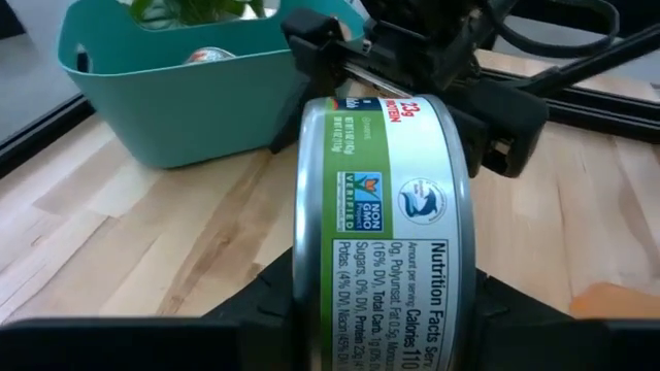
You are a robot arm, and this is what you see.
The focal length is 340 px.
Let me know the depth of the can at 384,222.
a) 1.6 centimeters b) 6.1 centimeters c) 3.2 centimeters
b

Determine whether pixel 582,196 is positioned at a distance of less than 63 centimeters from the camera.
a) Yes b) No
a

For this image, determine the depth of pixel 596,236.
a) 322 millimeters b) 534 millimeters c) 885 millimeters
a

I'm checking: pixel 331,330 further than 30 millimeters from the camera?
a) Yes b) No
a

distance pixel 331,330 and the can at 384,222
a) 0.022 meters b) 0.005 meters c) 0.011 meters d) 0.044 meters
a

